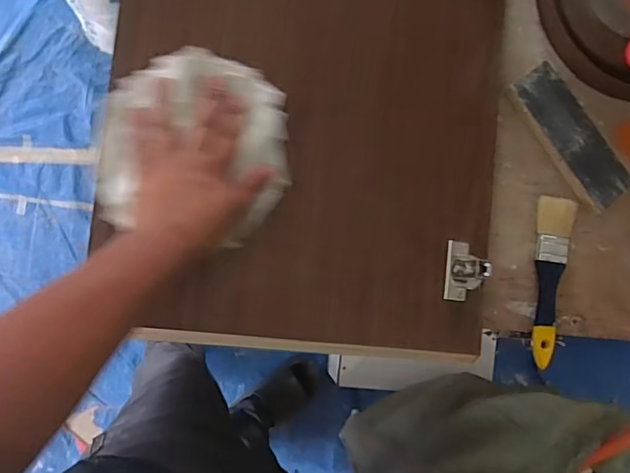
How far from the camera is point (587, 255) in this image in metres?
0.546

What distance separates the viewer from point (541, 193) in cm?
53.6

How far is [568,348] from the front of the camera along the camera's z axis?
1.266m

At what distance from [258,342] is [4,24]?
1193 millimetres

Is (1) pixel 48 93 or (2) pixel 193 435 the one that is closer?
(2) pixel 193 435

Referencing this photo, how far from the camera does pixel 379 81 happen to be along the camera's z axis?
1.666ft

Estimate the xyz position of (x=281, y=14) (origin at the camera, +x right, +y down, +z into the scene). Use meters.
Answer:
(-0.033, -0.227, 0.510)

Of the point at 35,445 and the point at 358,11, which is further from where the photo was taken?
the point at 358,11

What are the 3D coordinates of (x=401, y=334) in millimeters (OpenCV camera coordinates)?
(90, 101, 493)

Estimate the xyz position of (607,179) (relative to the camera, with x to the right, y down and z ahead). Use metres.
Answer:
(0.331, -0.064, 0.539)

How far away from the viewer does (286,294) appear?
1.597 ft

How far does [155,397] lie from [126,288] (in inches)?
11.55

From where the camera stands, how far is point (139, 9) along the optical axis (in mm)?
489

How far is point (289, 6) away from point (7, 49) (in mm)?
1036

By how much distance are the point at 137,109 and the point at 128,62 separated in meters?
0.051

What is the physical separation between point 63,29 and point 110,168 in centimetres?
97.8

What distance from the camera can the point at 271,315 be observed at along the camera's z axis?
48.6cm

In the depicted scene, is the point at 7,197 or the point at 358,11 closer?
the point at 358,11

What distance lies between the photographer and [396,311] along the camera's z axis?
0.496 meters

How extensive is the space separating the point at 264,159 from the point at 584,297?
1.289ft

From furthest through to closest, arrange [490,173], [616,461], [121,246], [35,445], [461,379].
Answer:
1. [461,379]
2. [616,461]
3. [490,173]
4. [121,246]
5. [35,445]

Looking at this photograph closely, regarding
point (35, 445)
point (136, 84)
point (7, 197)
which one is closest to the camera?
point (35, 445)

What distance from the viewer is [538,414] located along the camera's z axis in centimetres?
74.5
